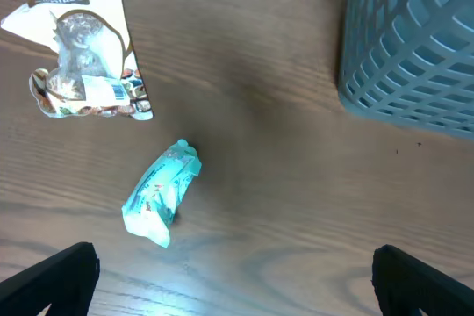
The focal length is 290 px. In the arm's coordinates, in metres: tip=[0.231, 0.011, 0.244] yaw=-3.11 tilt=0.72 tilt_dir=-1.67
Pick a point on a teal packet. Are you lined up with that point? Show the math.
Teal packet: pixel (151, 204)
Going straight down, the gripper lands at: (209, 241)
Offset right in the picture ~ -0.062 m
Offset up in the picture ~ 0.037 m
Picture right, in the arm's axes = (cos(yaw), sin(yaw)) = (cos(-3.11), sin(-3.11)) = (-1.000, -0.032)
Picture up, in the arm's axes = (-sin(yaw), cos(yaw)) = (0.032, -1.000)
Move = offset right * picture right + offset up * picture up = -0.062 * (-1.000, -0.032) + 0.037 * (0.032, -1.000) = (0.063, -0.035) m
Target = tip + move = (0.231, 0.011) + (0.063, -0.035) = (0.294, -0.024) m
Length of the move = sqrt(0.063**2 + (-0.035)**2) = 0.072 m
Lined up (within 0.02 m)? 0.072 >= 0.02, so no
